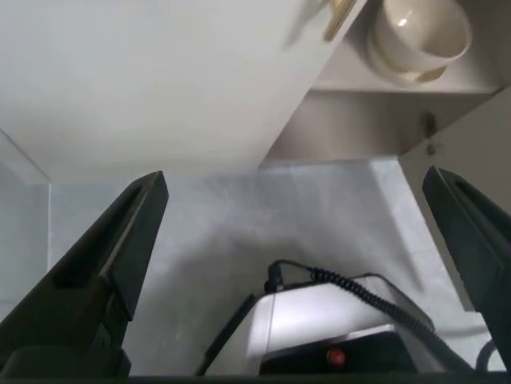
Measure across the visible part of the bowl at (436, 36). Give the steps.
Physical size ≈ 14.1 cm
Edges: (375, 36), (471, 36)
Size in pixels = 471 - 375 = 96 px
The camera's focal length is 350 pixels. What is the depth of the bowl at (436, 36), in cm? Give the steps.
Depth = focal length * physical size / size in pixels = 350 * 14.1 / 96 = 51.4 cm
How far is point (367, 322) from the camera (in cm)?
59.8
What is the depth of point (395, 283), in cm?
89.5
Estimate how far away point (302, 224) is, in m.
0.87
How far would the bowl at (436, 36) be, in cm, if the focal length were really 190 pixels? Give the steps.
Depth = focal length * physical size / size in pixels = 190 * 14.1 / 96 = 27.9 cm
